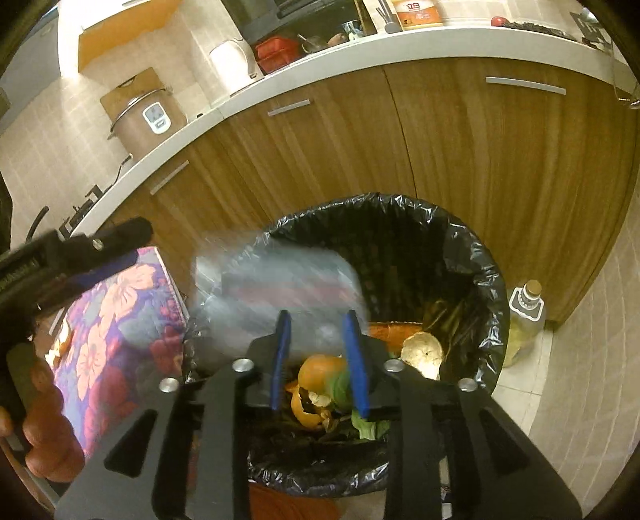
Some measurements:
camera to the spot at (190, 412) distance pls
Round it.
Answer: 6 centimeters
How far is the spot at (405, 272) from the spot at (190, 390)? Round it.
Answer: 24 centimeters
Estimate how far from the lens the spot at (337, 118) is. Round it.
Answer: 46 centimeters
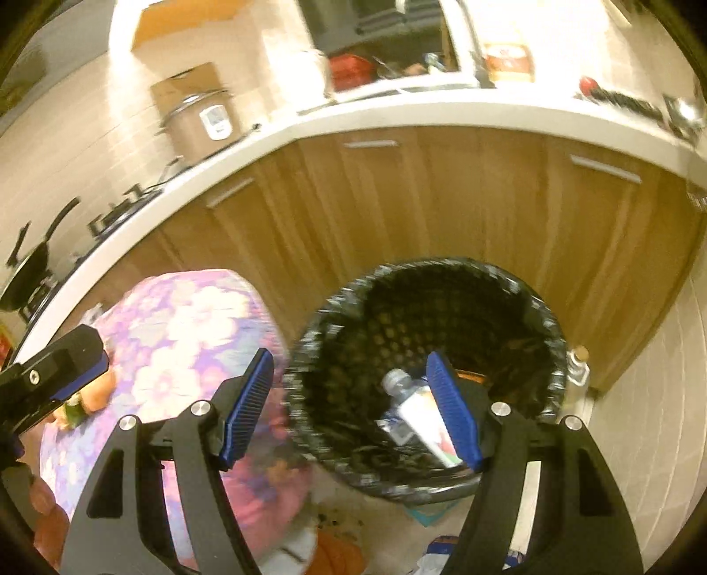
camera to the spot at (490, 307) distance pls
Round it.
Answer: 29 centimeters
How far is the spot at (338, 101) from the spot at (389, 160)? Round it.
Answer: 46 centimeters
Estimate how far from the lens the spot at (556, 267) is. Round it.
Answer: 46 centimeters
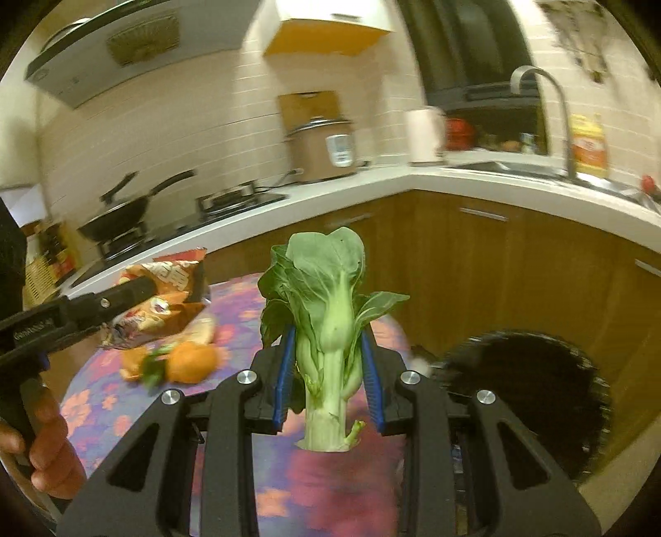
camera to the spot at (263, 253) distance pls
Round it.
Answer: 62 centimeters
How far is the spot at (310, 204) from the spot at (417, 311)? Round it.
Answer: 63 centimeters
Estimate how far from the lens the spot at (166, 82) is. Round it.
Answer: 72 centimeters
